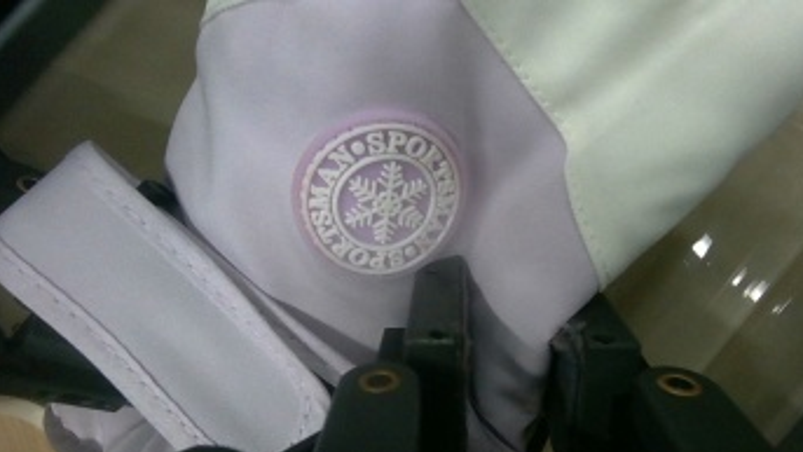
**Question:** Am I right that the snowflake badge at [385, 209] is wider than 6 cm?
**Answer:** no

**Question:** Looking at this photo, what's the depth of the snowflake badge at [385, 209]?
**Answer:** Looks like 8.5 cm.

